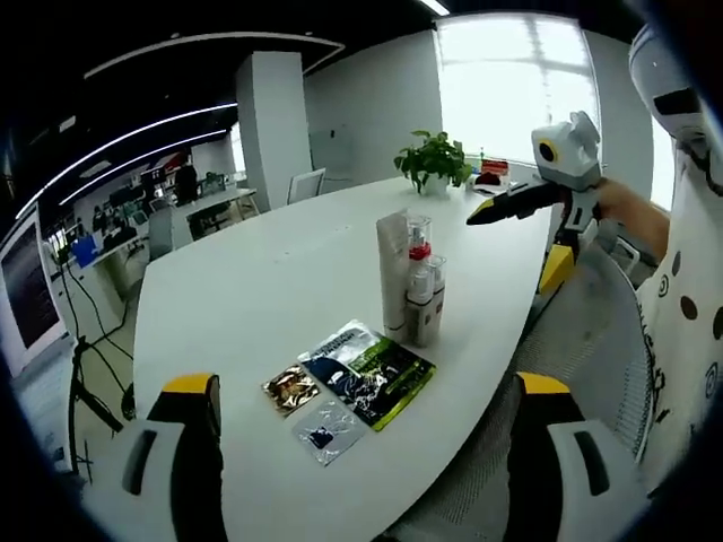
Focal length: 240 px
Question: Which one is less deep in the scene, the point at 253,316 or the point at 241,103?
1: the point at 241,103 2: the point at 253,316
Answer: 2

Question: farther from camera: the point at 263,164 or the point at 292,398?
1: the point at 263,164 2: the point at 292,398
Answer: 1

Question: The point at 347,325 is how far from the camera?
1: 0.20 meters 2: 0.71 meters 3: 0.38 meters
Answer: 3

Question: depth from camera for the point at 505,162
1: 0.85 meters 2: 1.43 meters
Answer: 2

